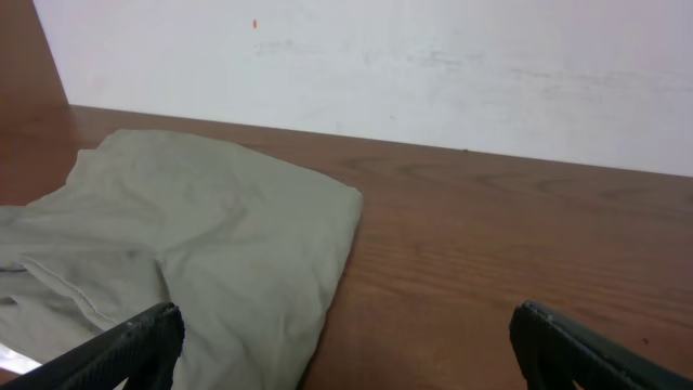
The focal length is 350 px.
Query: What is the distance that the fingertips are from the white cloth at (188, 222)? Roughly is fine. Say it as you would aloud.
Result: Twenty-four centimetres
